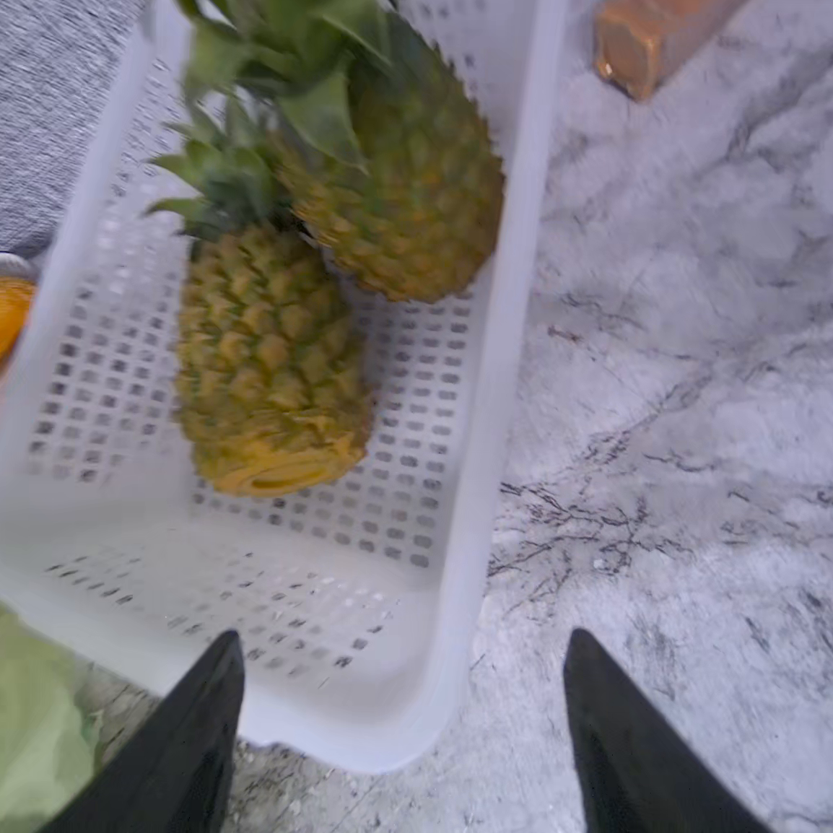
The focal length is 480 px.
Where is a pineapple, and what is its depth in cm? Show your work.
Location: (270, 383)
Endpoints: (181, 308), (336, 284)
Size in the image = sqrt((336 - 181)^2 + (308 - 284)^2) = 157 px
Real size ≈ 7.5 cm
Depth = focal length * real size / size in the image = 480 * 7.5 / 157 = 22.9 cm
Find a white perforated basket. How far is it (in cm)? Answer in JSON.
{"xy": [135, 564], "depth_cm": 25.4}
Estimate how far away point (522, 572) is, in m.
0.247
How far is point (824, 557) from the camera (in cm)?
20.6
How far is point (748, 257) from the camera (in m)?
0.245
